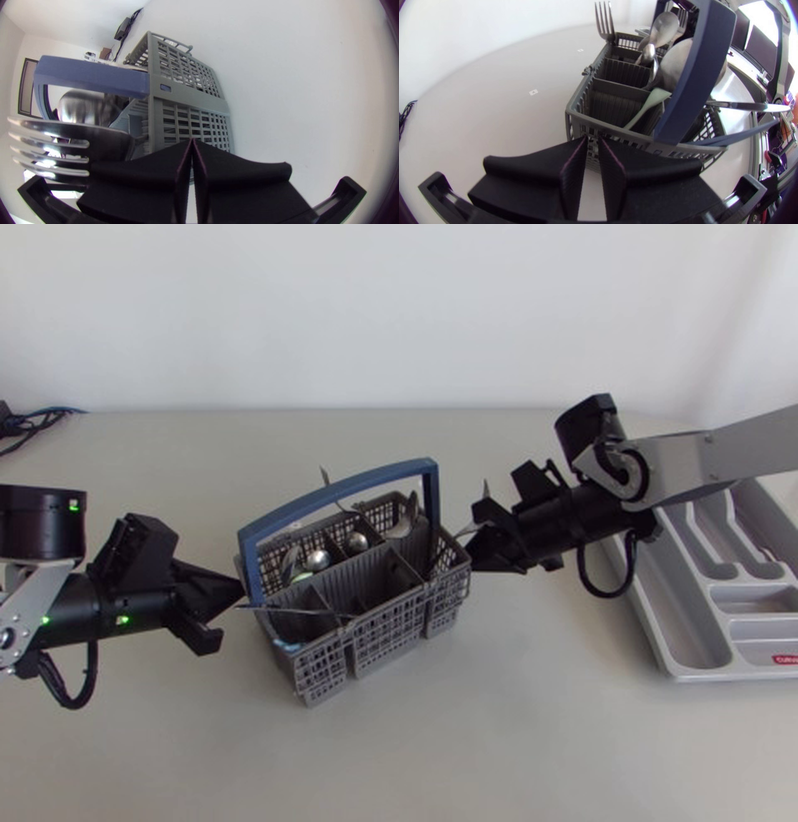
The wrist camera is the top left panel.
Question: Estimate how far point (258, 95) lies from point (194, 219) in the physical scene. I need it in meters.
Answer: 0.222 m.

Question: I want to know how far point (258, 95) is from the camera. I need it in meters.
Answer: 0.157 m.

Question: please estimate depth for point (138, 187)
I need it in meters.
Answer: 0.040 m.

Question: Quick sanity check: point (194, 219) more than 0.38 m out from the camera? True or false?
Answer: False.

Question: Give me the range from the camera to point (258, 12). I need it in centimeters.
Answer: 16.8 cm.

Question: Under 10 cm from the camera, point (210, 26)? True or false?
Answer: False.

